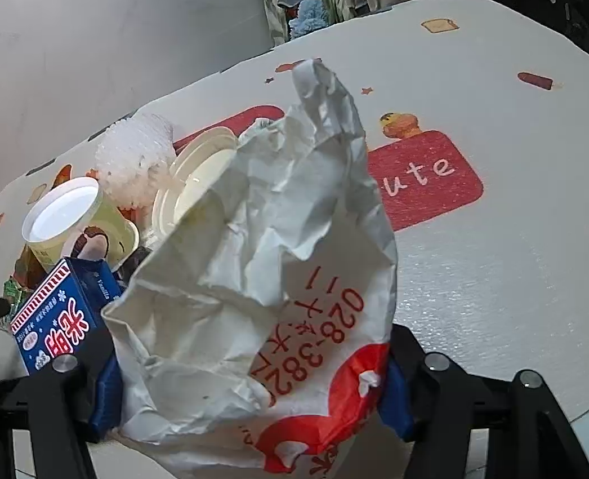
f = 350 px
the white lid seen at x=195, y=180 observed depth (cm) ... 26.1
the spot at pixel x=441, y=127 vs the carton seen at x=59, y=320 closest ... carton seen at x=59, y=320
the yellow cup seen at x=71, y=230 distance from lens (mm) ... 189
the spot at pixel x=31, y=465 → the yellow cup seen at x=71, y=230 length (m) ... 0.203
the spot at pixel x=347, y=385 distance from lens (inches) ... 3.2
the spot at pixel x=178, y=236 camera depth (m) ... 0.079
